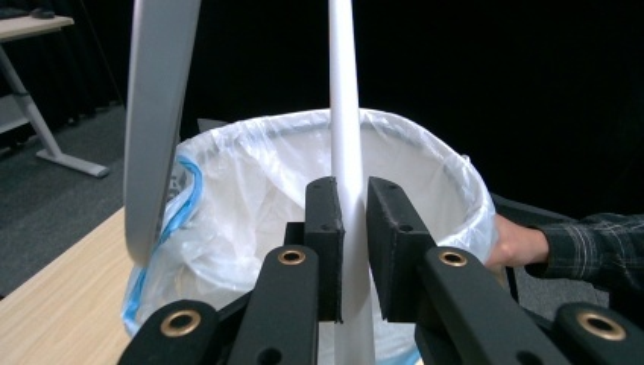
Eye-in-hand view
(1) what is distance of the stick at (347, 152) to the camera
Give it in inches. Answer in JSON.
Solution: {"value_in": 4.5}
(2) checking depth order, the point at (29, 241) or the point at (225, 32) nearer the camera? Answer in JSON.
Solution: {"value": "point at (225, 32)"}
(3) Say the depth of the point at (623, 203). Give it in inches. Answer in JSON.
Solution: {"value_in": 40.8}
